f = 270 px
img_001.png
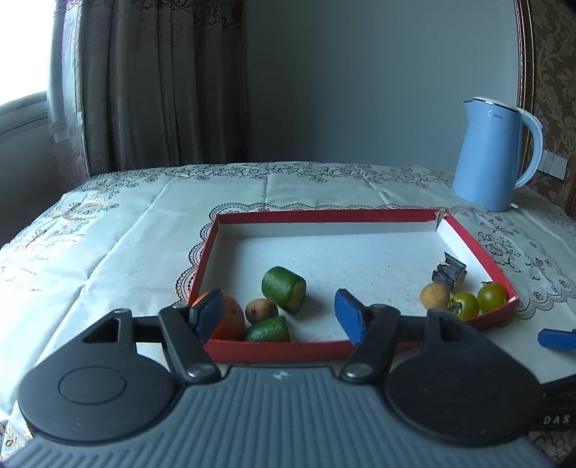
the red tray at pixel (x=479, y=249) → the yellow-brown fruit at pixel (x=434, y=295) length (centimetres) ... 11.1
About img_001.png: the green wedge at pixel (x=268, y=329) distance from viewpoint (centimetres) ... 18.1
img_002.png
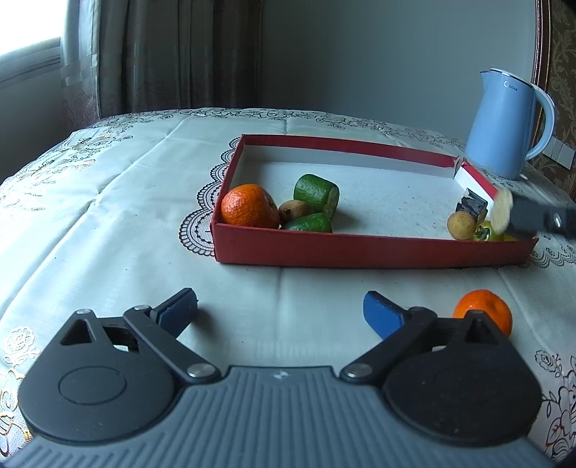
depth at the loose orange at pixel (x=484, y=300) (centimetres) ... 12.6
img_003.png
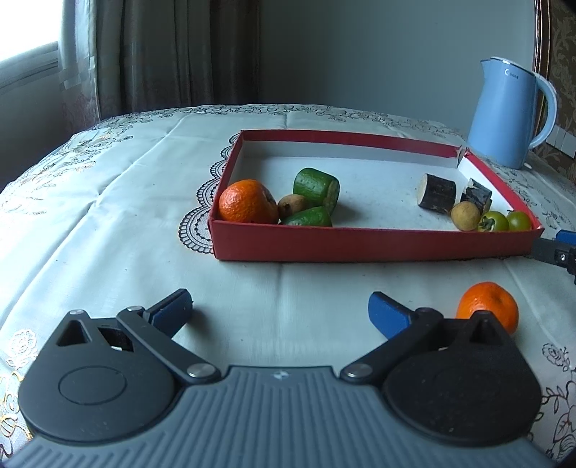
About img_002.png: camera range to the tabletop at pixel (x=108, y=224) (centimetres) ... 20.9
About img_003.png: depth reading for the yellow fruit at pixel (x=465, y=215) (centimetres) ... 20.6
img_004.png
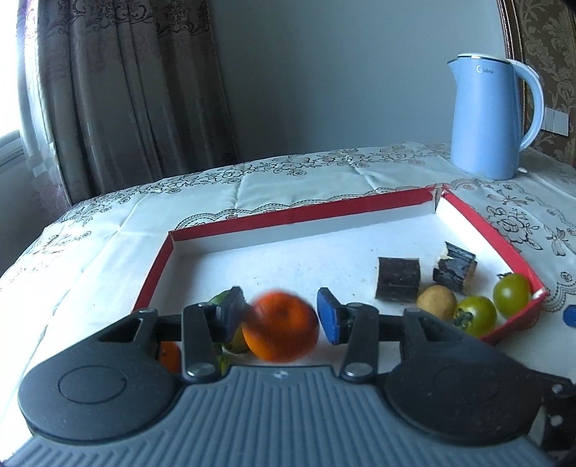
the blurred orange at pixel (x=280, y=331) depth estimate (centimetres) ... 12.9
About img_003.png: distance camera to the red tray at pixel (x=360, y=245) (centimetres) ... 16.9
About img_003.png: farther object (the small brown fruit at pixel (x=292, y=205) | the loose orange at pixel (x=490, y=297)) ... small brown fruit
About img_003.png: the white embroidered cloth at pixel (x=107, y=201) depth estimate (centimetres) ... 23.9
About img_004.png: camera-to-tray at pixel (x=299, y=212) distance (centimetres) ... 28.0
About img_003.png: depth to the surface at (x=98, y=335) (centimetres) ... 7.0
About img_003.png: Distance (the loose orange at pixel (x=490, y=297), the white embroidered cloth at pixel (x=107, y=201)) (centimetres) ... 33.5
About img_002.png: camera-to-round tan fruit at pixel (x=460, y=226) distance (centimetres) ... 21.3
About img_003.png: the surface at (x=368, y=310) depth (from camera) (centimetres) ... 13.7
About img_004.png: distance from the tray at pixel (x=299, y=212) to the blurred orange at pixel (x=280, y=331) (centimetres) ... 16.8
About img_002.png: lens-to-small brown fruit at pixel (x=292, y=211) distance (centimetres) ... 19.8
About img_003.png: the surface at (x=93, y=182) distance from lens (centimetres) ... 27.4
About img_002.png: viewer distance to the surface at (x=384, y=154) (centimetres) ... 32.5
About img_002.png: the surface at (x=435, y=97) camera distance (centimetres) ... 94.8
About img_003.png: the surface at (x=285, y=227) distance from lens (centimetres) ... 15.9
